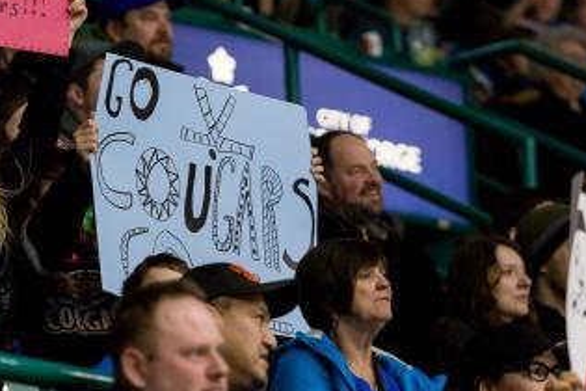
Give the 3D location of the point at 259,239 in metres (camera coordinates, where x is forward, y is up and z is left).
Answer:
(14.36, -0.14, 0.11)

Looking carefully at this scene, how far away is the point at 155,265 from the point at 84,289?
1491 millimetres

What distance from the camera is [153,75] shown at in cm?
1406

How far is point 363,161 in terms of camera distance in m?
16.2

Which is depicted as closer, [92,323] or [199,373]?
[199,373]

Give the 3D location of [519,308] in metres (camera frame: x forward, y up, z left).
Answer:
(14.61, -0.36, -0.73)

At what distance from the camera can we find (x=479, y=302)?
14704 mm

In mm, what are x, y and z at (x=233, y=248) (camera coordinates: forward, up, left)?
(14138, -166, 186)

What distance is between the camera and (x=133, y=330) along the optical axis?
983 centimetres

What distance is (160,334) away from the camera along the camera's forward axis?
977 centimetres

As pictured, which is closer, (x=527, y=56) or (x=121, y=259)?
(x=121, y=259)

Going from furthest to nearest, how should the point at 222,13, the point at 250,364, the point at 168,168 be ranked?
the point at 222,13 → the point at 168,168 → the point at 250,364

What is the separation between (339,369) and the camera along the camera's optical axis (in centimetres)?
1264

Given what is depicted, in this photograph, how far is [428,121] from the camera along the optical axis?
831 inches

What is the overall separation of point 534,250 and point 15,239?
242cm

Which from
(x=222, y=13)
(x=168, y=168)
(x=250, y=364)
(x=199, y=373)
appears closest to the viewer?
(x=199, y=373)

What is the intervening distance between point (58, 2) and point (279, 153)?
0.96 m

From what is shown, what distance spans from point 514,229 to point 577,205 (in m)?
4.86

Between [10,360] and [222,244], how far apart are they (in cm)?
437

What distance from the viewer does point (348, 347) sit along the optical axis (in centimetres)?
1303

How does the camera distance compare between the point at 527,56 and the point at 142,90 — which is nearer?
the point at 142,90

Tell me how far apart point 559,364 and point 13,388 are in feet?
5.20

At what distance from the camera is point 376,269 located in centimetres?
1310
